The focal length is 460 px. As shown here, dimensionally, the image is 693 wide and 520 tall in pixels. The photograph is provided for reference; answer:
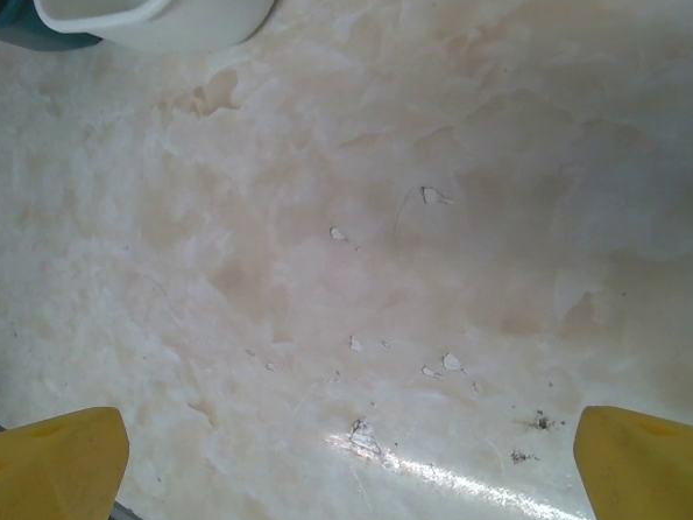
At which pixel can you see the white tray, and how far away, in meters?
(162, 7), 0.203 meters

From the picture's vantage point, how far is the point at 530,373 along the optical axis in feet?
0.580

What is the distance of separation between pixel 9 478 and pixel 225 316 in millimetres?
205

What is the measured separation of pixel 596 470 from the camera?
0.087m

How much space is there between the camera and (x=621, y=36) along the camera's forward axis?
0.165 meters

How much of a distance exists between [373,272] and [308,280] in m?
0.038

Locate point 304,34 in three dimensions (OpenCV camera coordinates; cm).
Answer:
(-2.3, -12.2, 24.5)

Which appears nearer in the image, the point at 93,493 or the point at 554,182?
the point at 93,493

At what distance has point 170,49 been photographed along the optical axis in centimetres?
25.5

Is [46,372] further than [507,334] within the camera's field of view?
Yes

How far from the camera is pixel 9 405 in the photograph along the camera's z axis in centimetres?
40.8

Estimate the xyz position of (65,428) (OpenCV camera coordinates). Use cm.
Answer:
(-4.9, 2.9, 7.9)

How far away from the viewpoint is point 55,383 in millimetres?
368

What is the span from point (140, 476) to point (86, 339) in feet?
0.365

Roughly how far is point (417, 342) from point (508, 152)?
0.089 metres

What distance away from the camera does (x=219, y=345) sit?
0.269 metres

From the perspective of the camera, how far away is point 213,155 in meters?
0.280

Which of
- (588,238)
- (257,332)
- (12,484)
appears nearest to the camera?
(12,484)
